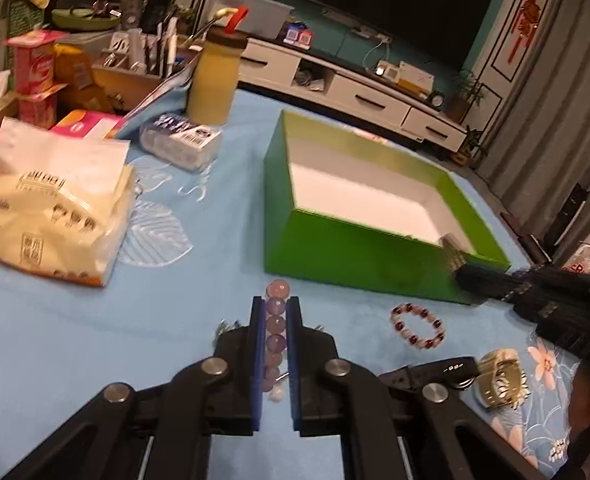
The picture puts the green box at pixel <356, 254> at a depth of 264 mm.
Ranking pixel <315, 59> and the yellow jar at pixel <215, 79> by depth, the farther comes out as pixel <315, 59>.
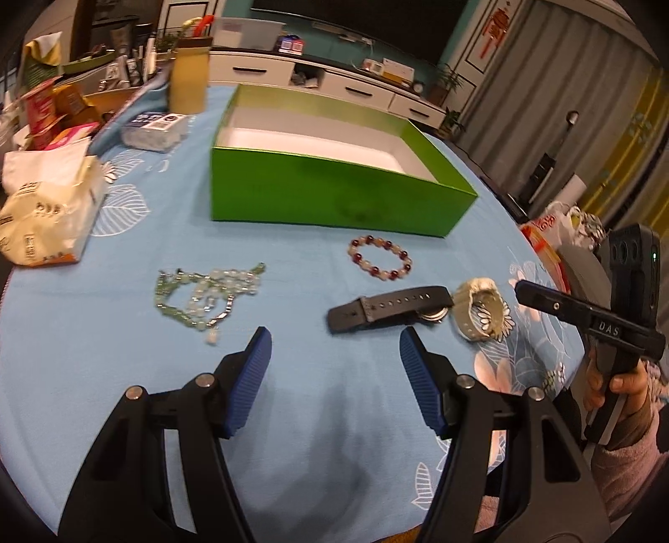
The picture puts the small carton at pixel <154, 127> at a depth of 224 mm.
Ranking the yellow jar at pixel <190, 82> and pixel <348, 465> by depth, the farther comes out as the yellow jar at pixel <190, 82>.
